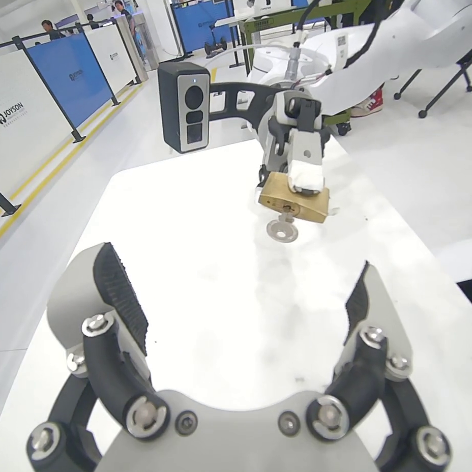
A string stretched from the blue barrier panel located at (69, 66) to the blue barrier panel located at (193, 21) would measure 277.8 centimetres.
